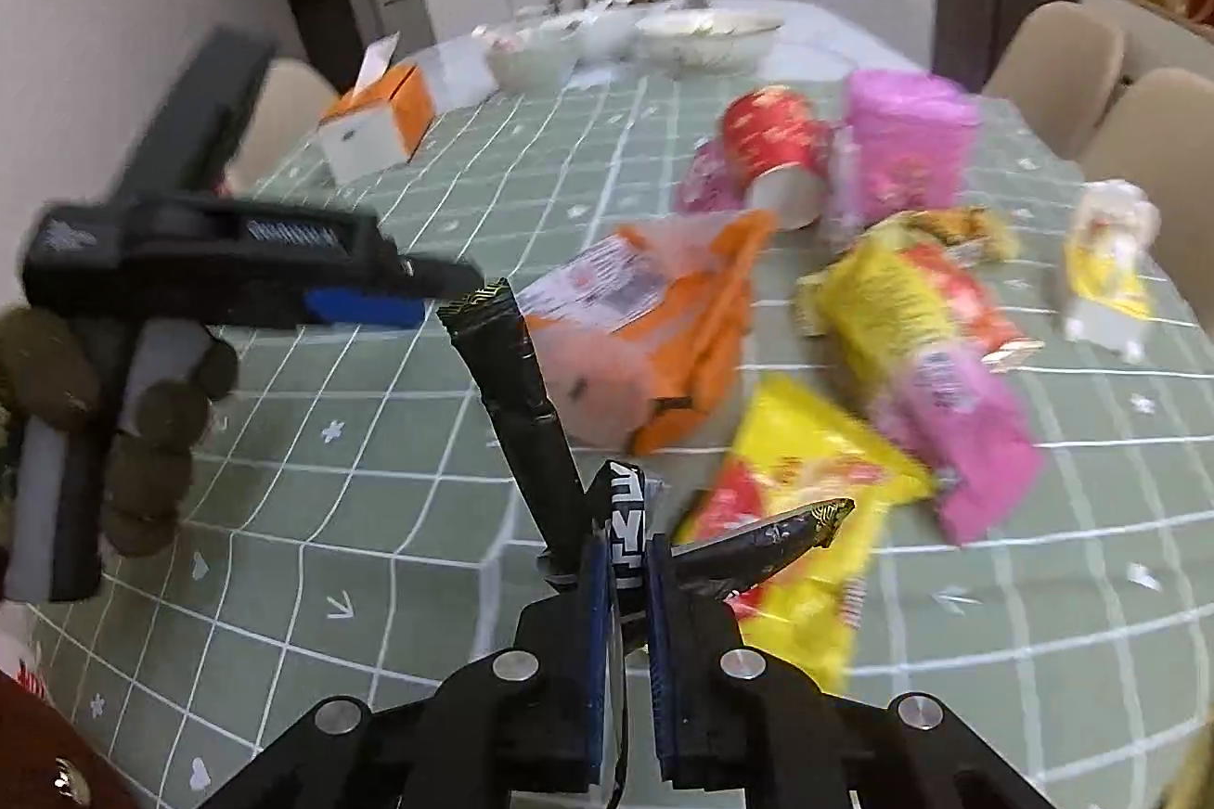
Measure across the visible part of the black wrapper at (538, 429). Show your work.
Actual size ≈ 1.4 cm
Endpoints: (500, 446), (560, 421)
Size in pixels = √((560 − 500)² + (446 − 421)²) = 65 px
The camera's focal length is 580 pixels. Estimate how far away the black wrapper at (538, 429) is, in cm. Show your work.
Depth = focal length × actual size / size in pixels = 580 × 1.4 / 65 = 12.5 cm
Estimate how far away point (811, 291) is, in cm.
27.9
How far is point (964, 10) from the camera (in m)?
1.26
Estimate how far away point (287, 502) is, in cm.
25.0
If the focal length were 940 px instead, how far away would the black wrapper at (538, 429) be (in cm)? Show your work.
Depth = focal length × actual size / size in pixels = 940 × 1.4 / 65 = 20.2 cm
